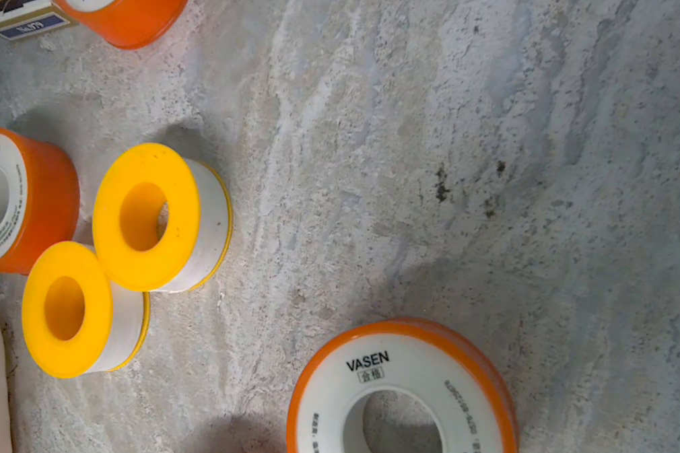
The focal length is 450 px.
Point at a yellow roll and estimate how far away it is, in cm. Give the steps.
Pixel: (85, 320)
Opposite edges: (29, 277), (129, 361)
Size in the image = √((129 - 29)² + (361 - 277)²) = 131 px
True size ≈ 5.9 cm
Distance = focal length · true size / size in the image = 450 · 5.9 / 131 = 20.3 cm
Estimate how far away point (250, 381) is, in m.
0.184
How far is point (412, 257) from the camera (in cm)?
15.9
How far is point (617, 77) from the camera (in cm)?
13.6
